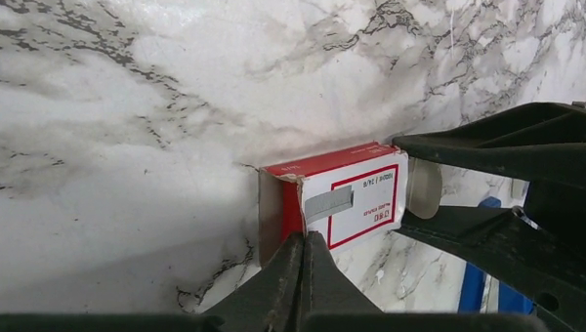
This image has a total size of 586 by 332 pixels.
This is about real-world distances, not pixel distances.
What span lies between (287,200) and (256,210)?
0.012 meters

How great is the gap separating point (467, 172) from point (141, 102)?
0.233 meters

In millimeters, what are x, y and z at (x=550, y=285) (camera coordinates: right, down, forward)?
(101, 47, 156)

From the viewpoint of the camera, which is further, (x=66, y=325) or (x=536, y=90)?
(x=536, y=90)

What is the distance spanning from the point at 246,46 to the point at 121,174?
5.2 cm

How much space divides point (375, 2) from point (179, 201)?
110mm

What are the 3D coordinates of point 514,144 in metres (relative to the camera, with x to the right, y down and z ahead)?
(0.097, -0.010, 0.178)

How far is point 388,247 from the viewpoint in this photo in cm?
22.4

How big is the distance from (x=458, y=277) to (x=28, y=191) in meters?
0.299

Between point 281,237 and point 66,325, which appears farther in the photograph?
point 281,237

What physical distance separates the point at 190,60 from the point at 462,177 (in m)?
0.215

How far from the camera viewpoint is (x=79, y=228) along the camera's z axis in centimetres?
10.8

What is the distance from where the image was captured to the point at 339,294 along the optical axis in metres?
0.087

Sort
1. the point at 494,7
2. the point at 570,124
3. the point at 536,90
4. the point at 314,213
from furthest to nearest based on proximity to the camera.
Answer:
1. the point at 536,90
2. the point at 494,7
3. the point at 570,124
4. the point at 314,213

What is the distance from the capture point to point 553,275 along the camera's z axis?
155 millimetres

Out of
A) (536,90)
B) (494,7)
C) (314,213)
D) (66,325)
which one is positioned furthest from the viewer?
(536,90)

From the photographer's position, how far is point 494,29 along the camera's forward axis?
260mm

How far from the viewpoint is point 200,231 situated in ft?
0.439

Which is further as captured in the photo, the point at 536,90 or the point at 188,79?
the point at 536,90

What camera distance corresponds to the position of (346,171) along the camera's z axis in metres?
0.152

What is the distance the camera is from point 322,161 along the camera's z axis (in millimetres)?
158

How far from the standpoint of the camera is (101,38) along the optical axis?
10.2cm

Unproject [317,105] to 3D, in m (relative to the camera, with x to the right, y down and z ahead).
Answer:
(0.010, -0.022, 0.160)
